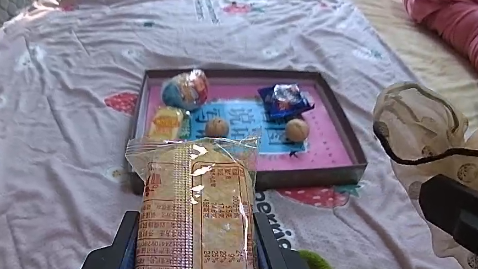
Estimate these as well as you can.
From the lens, the blue packet near (284, 100) is about 50.6 centimetres away.
The dark-rimmed pink tray appears at a camera distance of 46.1 centimetres.
A gripper closing on the round blue-and-orange snack needs an opening of about 7.0 centimetres.
Comparing how far the round blue-and-orange snack and the wrapped yellow bread packet near (196, 252) are from the camera, the nearer is the wrapped yellow bread packet.
